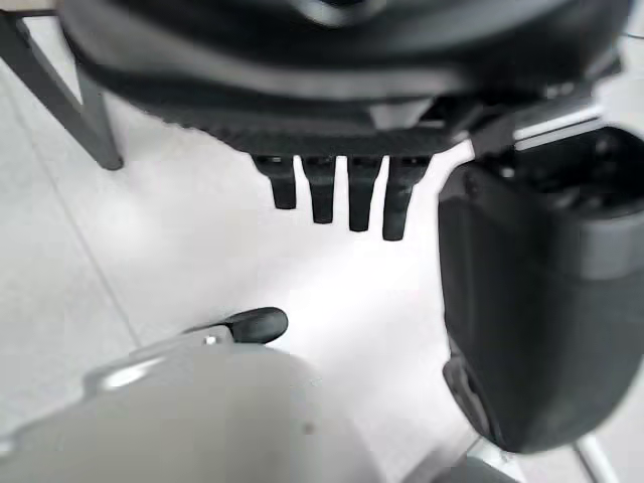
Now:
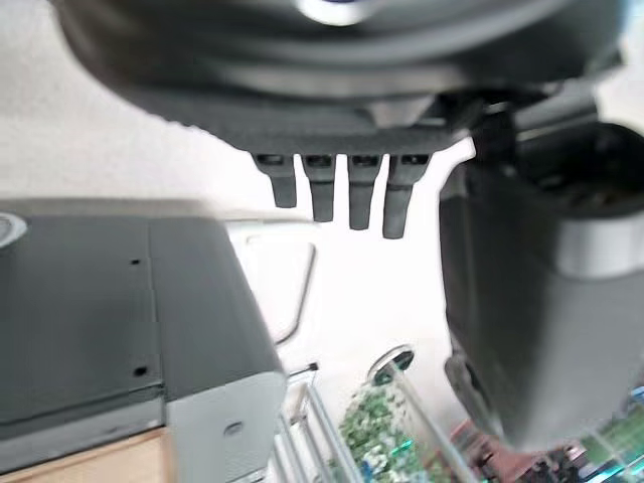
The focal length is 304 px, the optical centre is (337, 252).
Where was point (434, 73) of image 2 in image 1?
on the gripper
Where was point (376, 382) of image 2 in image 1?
hidden
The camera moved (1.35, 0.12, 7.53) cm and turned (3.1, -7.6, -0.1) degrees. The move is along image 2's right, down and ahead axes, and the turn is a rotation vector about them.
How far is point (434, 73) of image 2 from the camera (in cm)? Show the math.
In image 1: it moves with the camera, so can't triangulate
Estimated depth ≈ 5.1 cm
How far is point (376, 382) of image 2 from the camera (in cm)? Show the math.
In image 1: hidden, so can't triangulate
Estimated depth ≈ 147.4 cm
